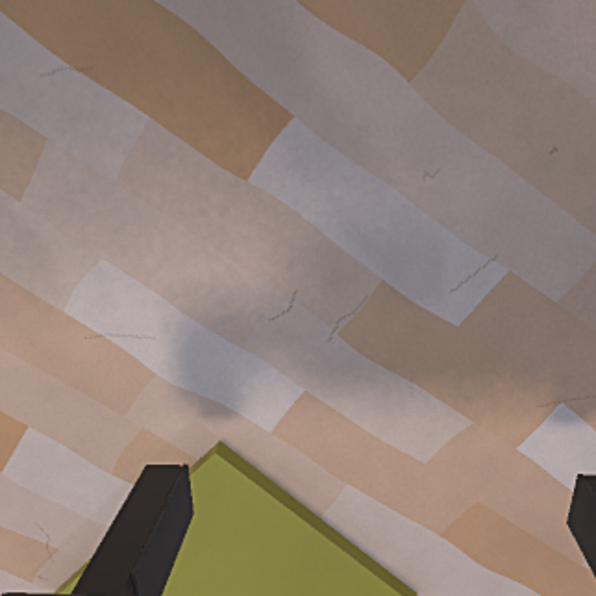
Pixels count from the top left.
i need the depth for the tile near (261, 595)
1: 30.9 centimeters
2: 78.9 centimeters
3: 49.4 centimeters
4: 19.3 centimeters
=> 4: 19.3 centimeters
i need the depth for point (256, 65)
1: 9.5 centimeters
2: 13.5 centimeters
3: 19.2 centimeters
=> 2: 13.5 centimeters
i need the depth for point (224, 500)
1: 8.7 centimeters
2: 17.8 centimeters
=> 2: 17.8 centimeters
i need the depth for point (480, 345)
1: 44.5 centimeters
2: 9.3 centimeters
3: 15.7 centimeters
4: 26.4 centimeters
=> 3: 15.7 centimeters
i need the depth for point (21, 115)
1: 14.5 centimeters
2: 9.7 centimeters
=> 1: 14.5 centimeters
